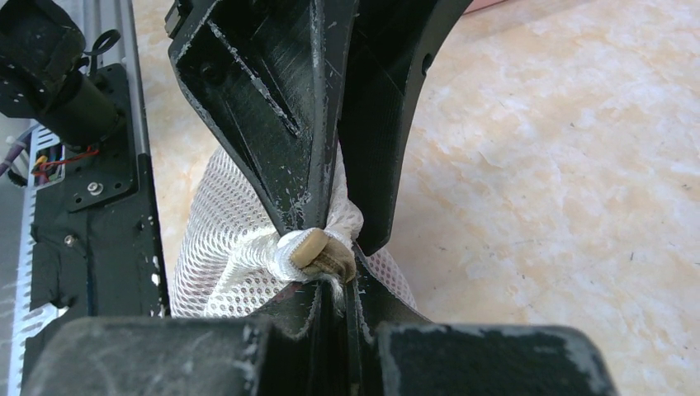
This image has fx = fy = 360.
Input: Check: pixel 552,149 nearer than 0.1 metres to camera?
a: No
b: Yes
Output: a: No
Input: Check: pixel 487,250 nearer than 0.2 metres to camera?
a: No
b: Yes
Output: a: No
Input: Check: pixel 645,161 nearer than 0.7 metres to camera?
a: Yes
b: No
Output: a: Yes
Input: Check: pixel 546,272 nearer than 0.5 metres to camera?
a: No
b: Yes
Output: b: Yes
